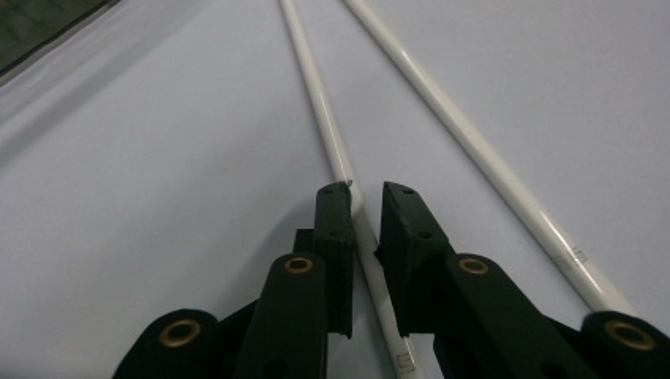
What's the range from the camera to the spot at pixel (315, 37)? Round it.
14cm
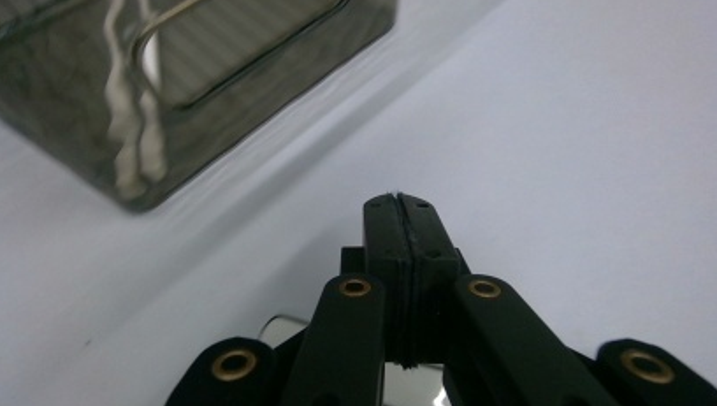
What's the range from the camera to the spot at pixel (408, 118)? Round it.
17cm
